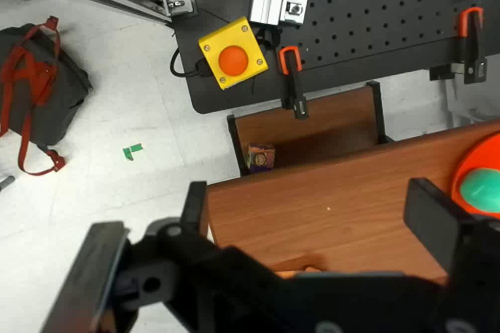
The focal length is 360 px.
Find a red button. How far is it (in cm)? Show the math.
Pixel: (232, 53)
Opposite edges: (218, 61), (249, 61)
Span in the image = 249 - 218 = 31 px
Actual span ≈ 4.3 cm
Distance = focal length * actual span / span in the image = 360 * 4.3 / 31 = 49.9 cm
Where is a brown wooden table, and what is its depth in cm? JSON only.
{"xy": [322, 198], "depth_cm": 57.1}
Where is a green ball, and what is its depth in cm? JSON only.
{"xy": [488, 190], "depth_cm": 53.0}
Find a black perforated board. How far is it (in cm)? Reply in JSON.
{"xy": [362, 20], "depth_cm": 52.4}
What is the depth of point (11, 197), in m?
1.283
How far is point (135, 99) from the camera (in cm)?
121.4
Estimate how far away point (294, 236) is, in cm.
58.9
